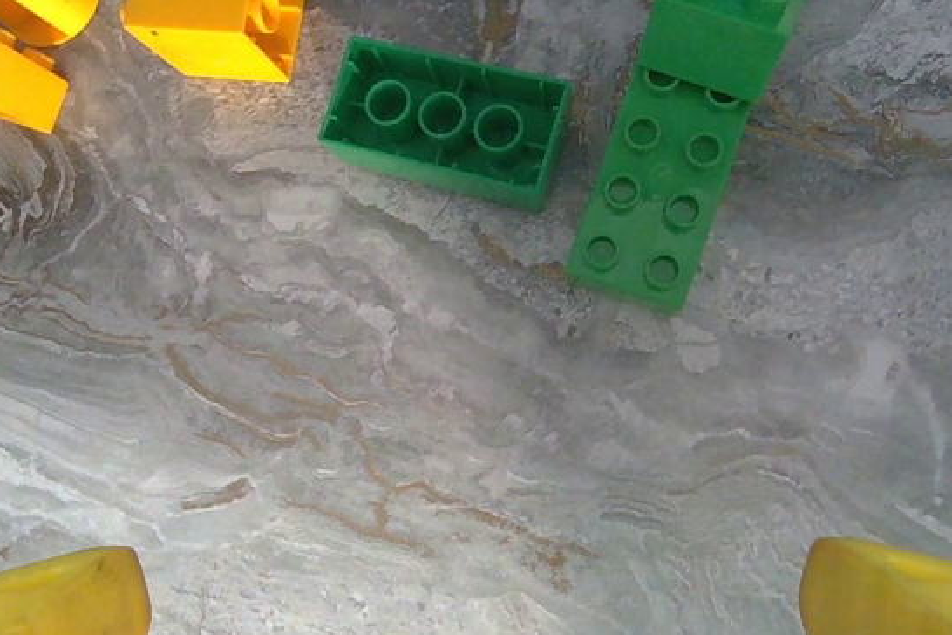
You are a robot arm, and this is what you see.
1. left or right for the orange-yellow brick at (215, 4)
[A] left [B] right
A
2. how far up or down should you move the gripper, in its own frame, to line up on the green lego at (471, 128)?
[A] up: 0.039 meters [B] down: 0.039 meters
A
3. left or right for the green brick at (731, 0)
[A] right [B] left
A
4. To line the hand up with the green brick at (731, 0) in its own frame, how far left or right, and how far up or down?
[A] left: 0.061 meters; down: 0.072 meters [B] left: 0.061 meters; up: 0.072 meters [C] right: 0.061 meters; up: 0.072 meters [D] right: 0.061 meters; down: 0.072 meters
C
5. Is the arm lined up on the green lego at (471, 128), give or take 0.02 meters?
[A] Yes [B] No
B
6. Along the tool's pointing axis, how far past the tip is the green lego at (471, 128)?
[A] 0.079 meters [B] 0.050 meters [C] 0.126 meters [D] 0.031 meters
C
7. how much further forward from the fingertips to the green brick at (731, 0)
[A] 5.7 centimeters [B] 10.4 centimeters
B
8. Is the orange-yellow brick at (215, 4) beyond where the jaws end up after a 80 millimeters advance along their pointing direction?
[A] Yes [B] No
A
